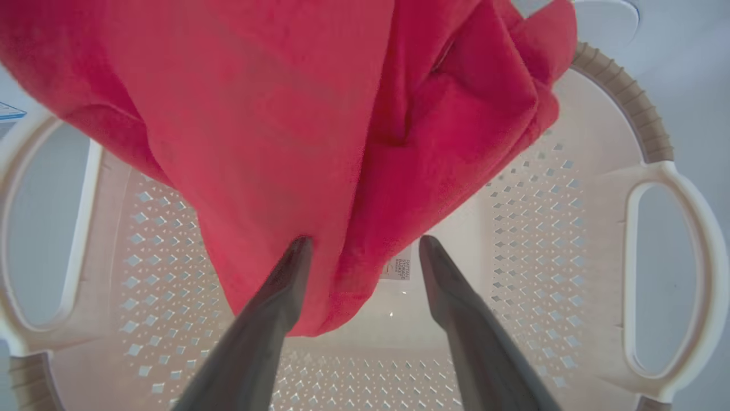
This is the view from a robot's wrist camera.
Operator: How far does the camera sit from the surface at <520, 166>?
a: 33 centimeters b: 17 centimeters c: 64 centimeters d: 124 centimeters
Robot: b
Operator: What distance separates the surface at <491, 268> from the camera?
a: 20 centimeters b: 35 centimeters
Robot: a
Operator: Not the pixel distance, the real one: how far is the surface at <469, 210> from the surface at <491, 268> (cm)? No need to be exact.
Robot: 4 centimeters
